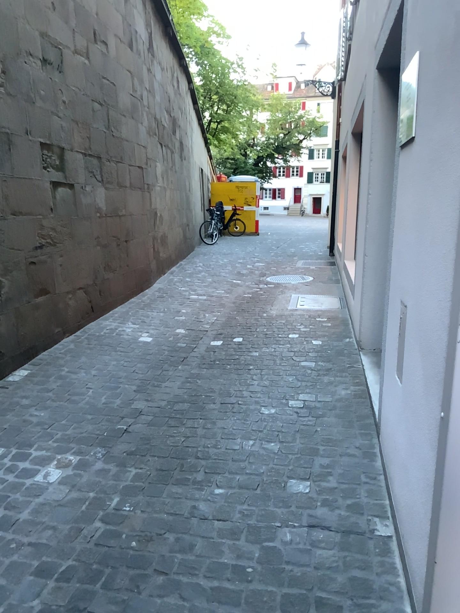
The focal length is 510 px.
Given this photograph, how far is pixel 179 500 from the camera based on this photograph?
217 cm

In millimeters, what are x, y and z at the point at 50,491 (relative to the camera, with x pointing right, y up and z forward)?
(-790, -845, 2258)

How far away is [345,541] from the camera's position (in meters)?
1.87

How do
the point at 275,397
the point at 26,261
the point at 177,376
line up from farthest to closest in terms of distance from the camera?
the point at 26,261 → the point at 177,376 → the point at 275,397

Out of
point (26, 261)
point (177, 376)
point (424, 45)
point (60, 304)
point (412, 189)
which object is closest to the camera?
point (424, 45)

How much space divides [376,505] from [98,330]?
126 inches

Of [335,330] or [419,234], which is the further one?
[335,330]

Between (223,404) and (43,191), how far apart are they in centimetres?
229

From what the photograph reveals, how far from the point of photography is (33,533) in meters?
1.99

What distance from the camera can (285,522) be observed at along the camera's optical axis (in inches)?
78.4

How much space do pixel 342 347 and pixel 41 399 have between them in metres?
2.30

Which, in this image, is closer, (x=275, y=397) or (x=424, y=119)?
(x=424, y=119)

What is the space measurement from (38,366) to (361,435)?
94.2 inches

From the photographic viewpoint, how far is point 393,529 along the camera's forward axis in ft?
6.30

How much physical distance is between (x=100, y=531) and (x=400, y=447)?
118 cm

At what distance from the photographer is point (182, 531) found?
1.96 m

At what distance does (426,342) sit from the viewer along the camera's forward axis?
5.10 ft

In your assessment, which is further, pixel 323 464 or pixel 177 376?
pixel 177 376

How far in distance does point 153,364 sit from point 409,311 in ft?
8.11

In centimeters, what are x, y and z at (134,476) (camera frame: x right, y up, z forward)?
(-44, -82, 236)

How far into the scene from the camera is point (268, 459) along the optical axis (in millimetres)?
2463

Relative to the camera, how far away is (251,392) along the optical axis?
10.8 feet

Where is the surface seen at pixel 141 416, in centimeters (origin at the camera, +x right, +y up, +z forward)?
(-51, -68, 298)
